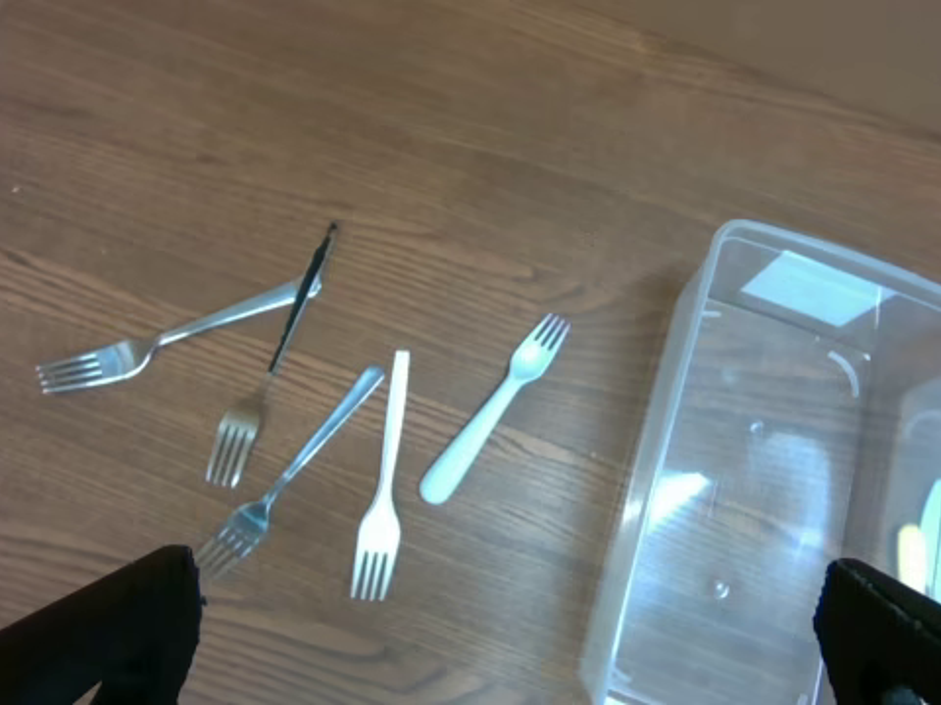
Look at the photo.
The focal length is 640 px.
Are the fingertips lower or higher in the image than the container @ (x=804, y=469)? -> lower
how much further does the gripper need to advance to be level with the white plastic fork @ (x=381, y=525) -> 26.0 cm
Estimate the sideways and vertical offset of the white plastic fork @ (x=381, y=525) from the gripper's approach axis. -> 8.7 cm left, 21.7 cm down
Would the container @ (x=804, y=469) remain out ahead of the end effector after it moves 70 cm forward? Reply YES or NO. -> NO
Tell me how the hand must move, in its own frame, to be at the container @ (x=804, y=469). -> 21.5 cm right, 20.9 cm down, 31.2 cm forward
